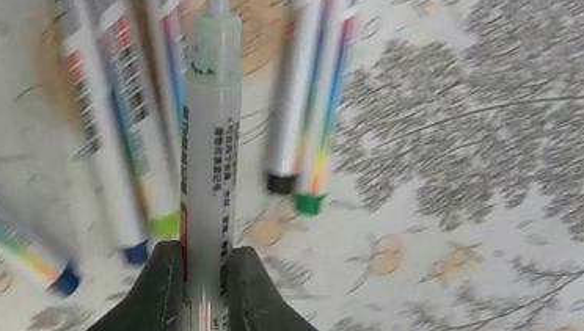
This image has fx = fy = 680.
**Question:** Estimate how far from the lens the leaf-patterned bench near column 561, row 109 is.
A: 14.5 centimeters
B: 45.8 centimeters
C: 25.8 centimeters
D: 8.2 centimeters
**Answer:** C

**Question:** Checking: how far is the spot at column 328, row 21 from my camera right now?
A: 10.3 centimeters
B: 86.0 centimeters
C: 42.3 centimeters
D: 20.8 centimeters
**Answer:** D

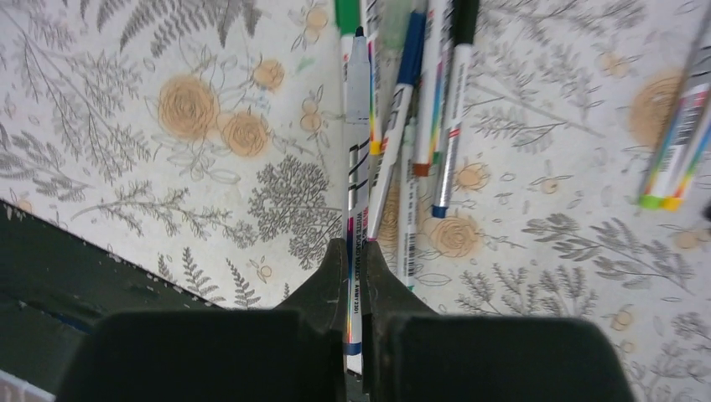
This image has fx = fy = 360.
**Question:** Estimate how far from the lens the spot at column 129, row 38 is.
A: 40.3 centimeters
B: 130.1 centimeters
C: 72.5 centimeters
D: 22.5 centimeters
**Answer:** D

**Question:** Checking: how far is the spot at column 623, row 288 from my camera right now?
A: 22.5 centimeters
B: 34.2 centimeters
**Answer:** A

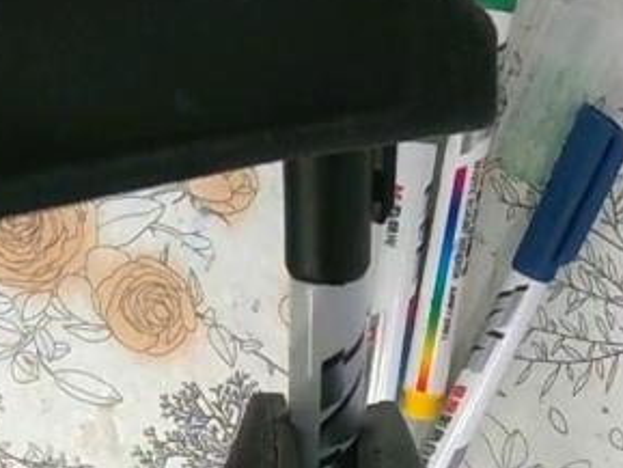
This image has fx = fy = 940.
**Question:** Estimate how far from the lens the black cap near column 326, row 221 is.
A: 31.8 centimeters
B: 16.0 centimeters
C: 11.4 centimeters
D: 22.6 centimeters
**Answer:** C

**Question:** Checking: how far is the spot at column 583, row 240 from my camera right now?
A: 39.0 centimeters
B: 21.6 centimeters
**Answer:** B

